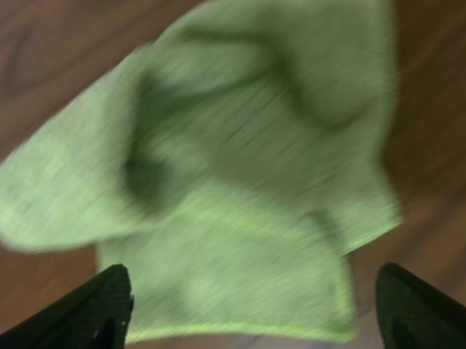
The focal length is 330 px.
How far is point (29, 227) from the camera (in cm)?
18.5
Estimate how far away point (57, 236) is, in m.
0.18
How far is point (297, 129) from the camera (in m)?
0.17
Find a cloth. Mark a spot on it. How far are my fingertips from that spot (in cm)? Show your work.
Where the fingertips would meet: at (248, 289), depth ≈ 9.5 cm
Cloth: at (203, 167), depth ≈ 16.6 cm
Forward = object depth - fingertip depth = 16.6 - 9.5 = 7.1 cm
Right of the fingertips ≈ -2.2 cm
Down from the fingertips ≈ -3.5 cm
Straight-line distance = √(forward² + right² + down²) = √(7.1² + (-2.2)² + (-3.5)²) = 8.2 cm
